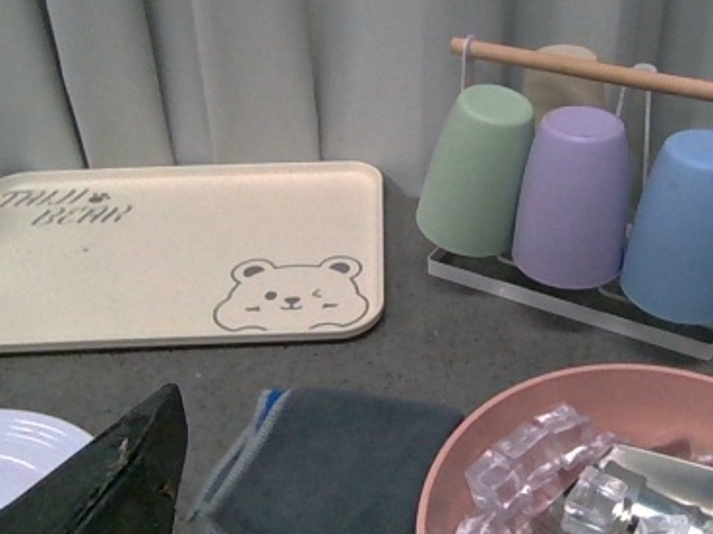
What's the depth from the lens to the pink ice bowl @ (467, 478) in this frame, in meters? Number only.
0.366
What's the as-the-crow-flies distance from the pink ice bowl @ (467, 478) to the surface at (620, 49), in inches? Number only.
17.1
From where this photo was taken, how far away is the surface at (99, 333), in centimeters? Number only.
57.9
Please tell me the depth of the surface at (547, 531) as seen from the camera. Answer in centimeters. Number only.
31.9
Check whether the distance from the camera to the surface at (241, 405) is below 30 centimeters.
Nope.
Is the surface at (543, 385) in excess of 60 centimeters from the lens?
Nope.
